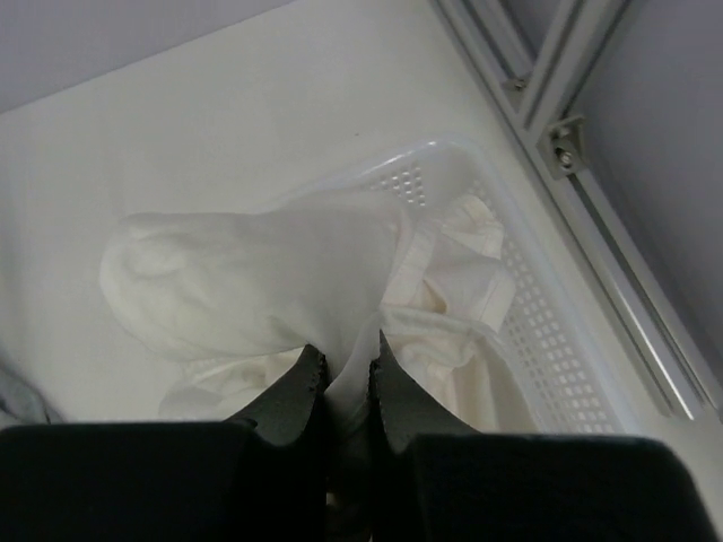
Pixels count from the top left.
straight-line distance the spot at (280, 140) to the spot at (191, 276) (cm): 40.6
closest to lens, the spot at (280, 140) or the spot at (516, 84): spot at (516, 84)
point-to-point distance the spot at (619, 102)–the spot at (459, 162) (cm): 14.8
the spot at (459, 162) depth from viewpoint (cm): 38.7
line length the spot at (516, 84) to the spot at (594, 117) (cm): 8.7
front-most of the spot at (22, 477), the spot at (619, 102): spot at (22, 477)
